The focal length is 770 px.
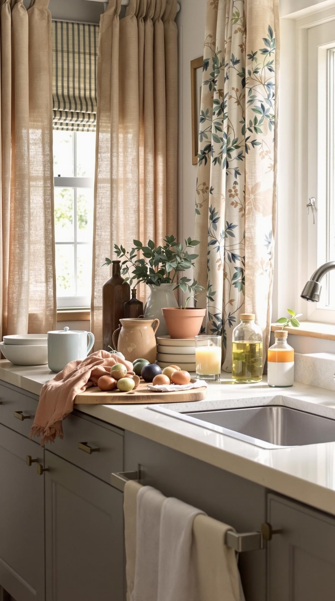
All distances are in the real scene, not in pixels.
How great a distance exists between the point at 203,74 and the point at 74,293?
1.10 m

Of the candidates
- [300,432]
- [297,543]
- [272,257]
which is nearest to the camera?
[297,543]

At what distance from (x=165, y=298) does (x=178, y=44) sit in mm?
1173

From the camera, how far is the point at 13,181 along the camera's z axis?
3048 mm

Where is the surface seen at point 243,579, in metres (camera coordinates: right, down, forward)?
(0.16, 0.58, 1.61)

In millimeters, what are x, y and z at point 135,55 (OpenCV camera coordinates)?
(-134, -1015, 3182)

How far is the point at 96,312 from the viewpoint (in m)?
3.17

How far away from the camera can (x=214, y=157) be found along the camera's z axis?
9.09 ft

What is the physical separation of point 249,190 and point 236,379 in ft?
2.12

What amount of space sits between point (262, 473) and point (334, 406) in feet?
2.15

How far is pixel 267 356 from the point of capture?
2.54 m

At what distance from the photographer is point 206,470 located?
68.2 inches

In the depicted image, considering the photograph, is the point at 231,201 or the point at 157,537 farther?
the point at 231,201

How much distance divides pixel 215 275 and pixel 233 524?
127cm

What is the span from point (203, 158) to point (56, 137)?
0.77 m

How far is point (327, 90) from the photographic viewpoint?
2.69m

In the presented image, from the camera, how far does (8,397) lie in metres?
2.81

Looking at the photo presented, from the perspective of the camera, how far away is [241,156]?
105 inches

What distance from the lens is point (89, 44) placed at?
126 inches

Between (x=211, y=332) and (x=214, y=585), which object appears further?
(x=211, y=332)

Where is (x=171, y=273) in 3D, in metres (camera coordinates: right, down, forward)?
(0.02, -0.12, 3.29)

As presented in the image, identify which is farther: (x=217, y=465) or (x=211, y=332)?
(x=211, y=332)

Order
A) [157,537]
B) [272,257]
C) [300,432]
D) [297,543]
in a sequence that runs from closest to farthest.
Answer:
[297,543] < [157,537] < [300,432] < [272,257]
